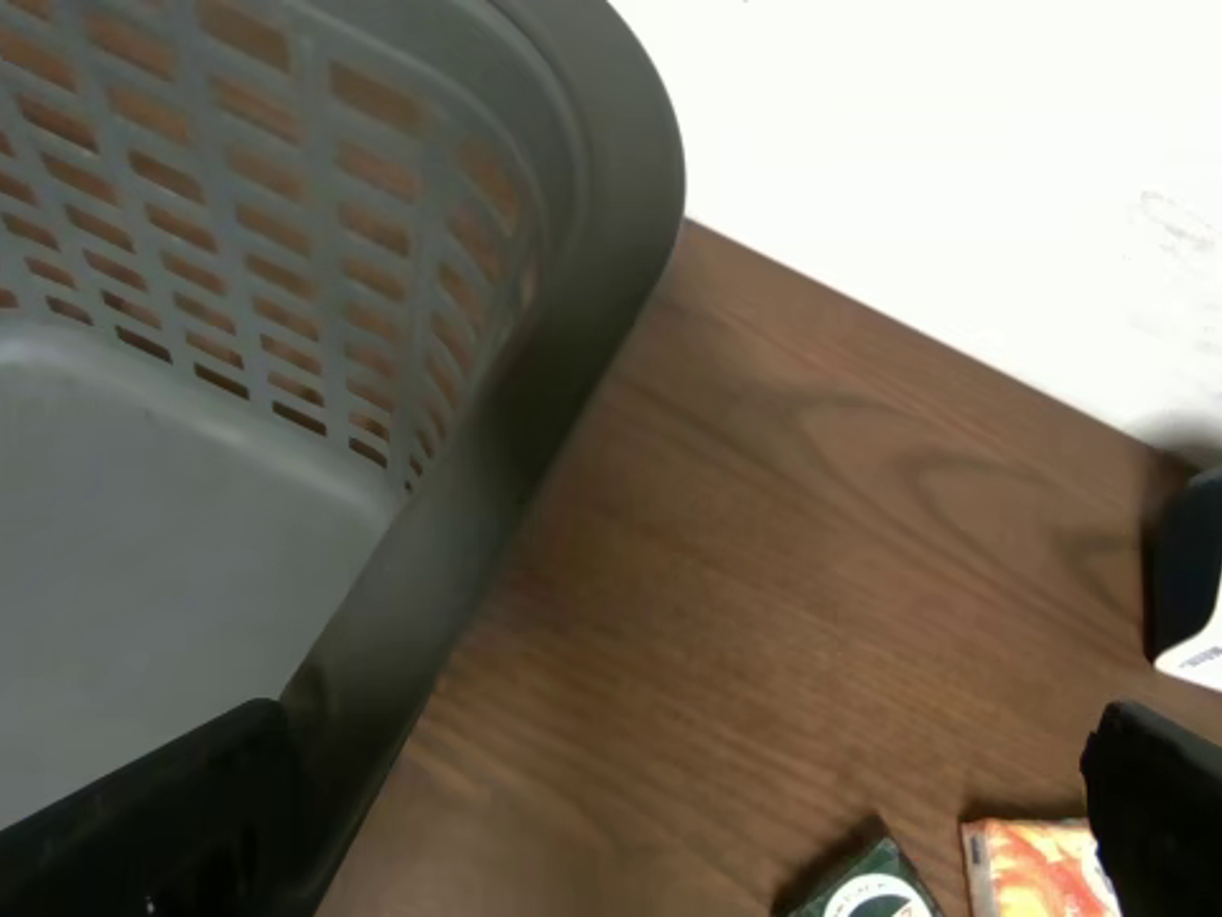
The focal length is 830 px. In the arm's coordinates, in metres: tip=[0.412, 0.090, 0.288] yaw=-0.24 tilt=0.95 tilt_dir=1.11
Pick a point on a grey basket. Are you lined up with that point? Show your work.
Grey basket: pixel (230, 212)
Spot straight below the gripper: (473, 837)
Offset right in the picture ≈ -0.108 m
Offset up in the picture ≈ 0.172 m
Picture right, in the arm's axes = (cos(yaw), sin(yaw)) = (cos(-0.24), sin(-0.24)) = (0.971, -0.238)
Picture up, in the arm's axes = (-sin(yaw), cos(yaw)) = (0.238, 0.971)
Move = offset right * picture right + offset up * picture up = -0.108 * (0.971, -0.238) + 0.172 * (0.238, 0.971) = (-0.064, 0.193) m
New position = tip + move = (0.412, 0.090) + (-0.064, 0.193) = (0.348, 0.283) m
Length of the move = sqrt((-0.064)^2 + 0.193^2) = 0.203 m
Lined up (within 0.02 m)? 0.203 >= 0.02, so no
